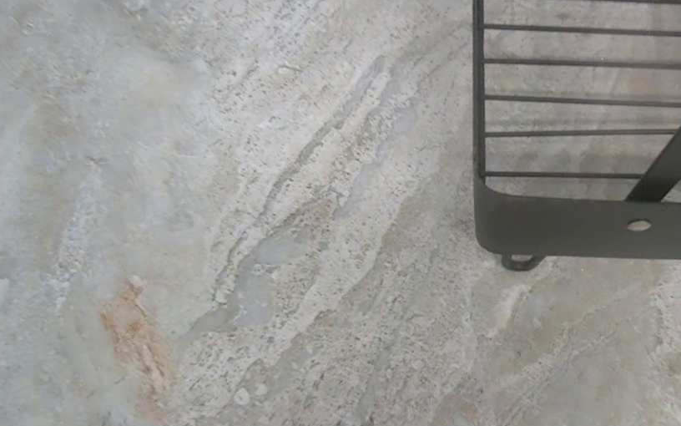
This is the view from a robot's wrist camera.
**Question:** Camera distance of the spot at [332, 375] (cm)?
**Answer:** 23.2

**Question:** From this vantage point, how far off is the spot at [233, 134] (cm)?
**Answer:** 28.1

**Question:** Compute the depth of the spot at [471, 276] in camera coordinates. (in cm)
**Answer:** 23.5

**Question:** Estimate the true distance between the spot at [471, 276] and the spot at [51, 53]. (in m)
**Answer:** 0.219

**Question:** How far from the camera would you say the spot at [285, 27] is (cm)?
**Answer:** 29.8

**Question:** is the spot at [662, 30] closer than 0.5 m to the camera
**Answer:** yes

